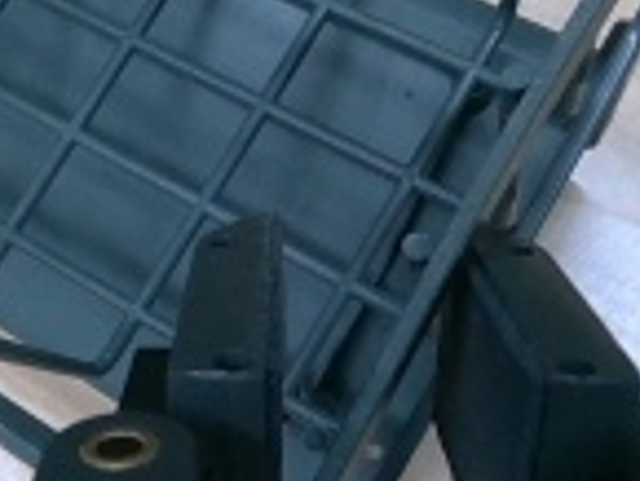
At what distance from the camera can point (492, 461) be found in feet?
0.281

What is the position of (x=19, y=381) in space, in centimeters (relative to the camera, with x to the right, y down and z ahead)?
(-6.2, 2.9, 19.6)

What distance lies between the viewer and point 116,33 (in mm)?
198

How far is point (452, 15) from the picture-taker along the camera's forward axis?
19.3 cm

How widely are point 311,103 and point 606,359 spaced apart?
0.403 ft

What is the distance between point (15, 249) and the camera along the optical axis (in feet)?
0.634

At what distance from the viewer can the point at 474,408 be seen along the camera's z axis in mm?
91

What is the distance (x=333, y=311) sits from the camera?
17.5cm

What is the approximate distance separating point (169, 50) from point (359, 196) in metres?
0.050

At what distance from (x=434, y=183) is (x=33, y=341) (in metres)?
0.085

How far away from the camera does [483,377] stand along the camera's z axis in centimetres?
8.9

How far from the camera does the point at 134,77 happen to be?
200 millimetres

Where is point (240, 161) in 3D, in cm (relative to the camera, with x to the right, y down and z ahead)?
(-1.6, -1.6, 19.2)

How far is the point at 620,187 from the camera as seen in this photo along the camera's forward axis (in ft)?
0.663

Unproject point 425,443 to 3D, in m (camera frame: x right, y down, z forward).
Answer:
(0.020, 0.040, 0.187)
